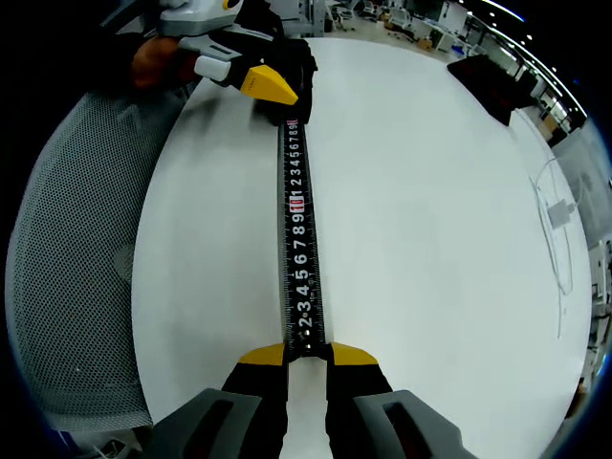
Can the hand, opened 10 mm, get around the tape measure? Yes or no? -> no
